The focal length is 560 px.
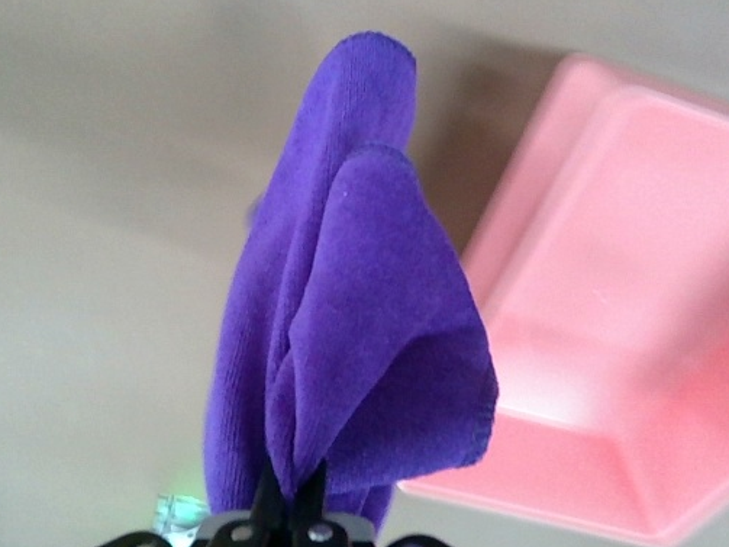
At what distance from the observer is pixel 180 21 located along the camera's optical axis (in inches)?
12.99

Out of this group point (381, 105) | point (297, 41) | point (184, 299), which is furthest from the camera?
point (184, 299)

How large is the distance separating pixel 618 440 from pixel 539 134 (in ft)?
1.07

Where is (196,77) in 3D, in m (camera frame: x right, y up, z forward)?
(-0.106, 0.123, 0.350)

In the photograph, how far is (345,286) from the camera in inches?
5.71

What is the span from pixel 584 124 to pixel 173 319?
1.141ft

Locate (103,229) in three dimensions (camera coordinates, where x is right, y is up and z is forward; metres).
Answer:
(-0.200, 0.033, 0.418)

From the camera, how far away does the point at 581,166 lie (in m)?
0.38

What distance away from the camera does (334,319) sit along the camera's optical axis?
0.461 feet

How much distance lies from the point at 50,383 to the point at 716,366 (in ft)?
1.94

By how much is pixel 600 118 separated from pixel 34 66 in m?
0.36

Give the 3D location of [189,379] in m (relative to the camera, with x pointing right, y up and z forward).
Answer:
(-0.164, -0.099, 0.513)

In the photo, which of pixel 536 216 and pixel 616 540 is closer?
pixel 536 216

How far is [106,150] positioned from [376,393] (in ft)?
1.02

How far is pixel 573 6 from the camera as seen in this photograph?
32.6 centimetres

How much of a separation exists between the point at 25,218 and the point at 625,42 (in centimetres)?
42.8

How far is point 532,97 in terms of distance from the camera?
0.36 m

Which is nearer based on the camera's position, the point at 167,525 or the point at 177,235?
the point at 177,235

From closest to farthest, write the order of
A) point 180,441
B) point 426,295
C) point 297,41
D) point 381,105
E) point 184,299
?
point 426,295
point 381,105
point 297,41
point 184,299
point 180,441

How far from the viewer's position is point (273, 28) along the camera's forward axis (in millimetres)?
333

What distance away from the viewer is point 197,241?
0.42 m

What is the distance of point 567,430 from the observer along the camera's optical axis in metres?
0.53

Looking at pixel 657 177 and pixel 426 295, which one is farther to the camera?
pixel 657 177
